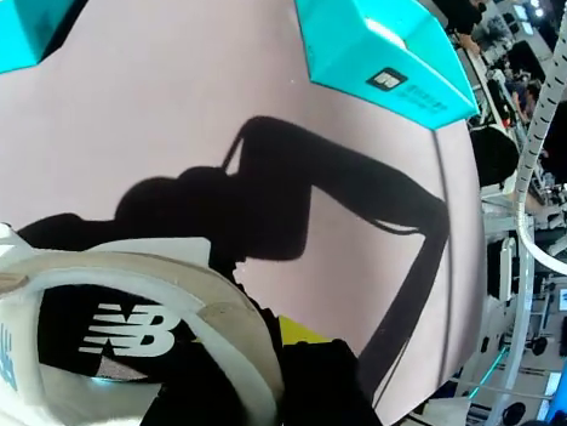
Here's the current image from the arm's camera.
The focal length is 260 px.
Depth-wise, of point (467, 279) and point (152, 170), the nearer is point (152, 170).
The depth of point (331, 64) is 13 inches.
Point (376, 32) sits 10 inches from the camera.
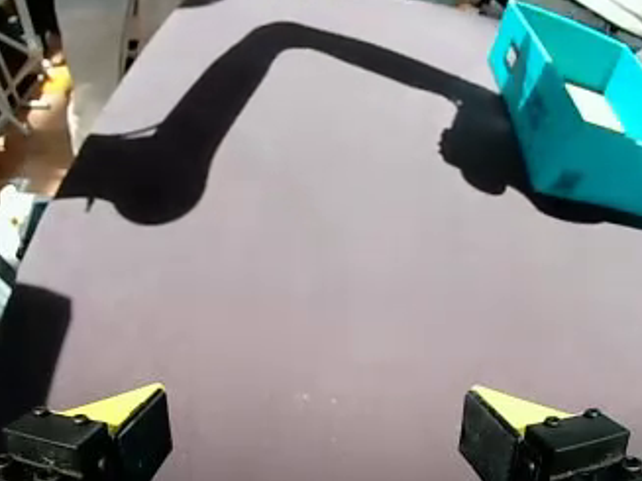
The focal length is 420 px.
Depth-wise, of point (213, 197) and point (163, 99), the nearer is point (213, 197).
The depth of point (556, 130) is 19 inches.
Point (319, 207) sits 19 inches from the camera.
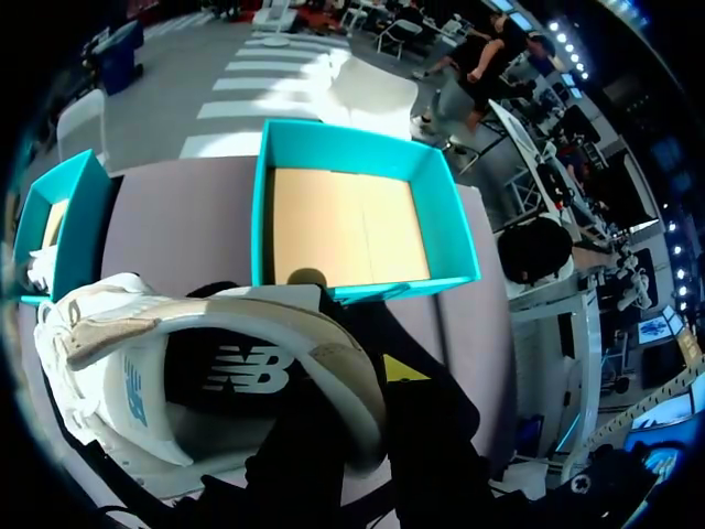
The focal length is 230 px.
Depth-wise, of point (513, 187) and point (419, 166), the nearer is point (419, 166).
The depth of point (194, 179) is 14 inches.
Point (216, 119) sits 46 inches from the camera.
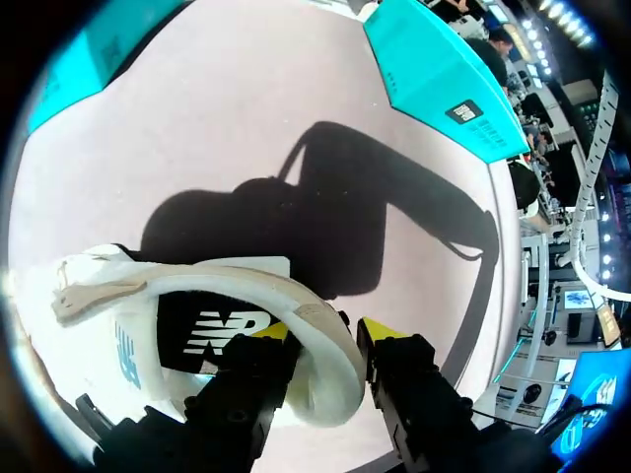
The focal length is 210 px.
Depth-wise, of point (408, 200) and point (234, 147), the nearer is point (234, 147).
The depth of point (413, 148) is 10 inches.
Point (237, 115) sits 6 inches from the camera.
